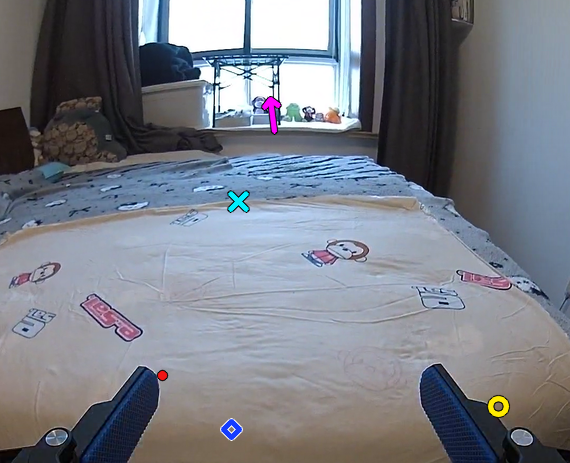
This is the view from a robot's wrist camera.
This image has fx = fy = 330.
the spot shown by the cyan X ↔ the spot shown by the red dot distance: 56cm.
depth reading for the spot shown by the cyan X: 81cm.
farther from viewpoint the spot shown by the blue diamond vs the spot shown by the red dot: The spot shown by the red dot.
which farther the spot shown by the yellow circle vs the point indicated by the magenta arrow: The point indicated by the magenta arrow.
